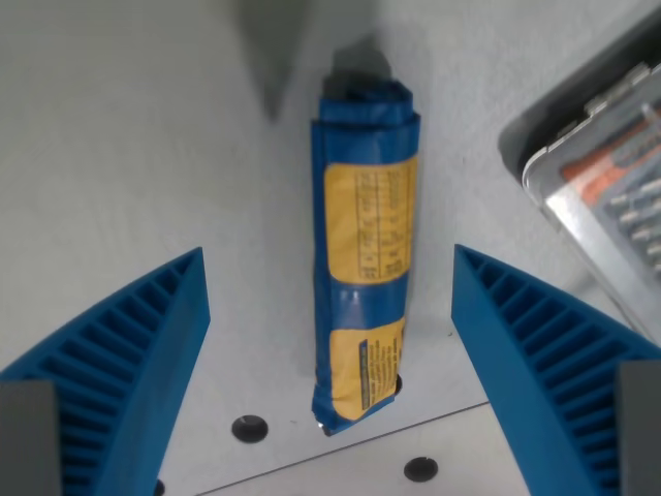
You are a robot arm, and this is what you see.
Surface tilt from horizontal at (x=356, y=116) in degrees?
26 deg
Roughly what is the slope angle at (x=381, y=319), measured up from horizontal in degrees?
13 deg
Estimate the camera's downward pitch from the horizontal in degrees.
63 deg
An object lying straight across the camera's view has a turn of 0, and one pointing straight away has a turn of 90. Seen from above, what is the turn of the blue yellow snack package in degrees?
89 deg
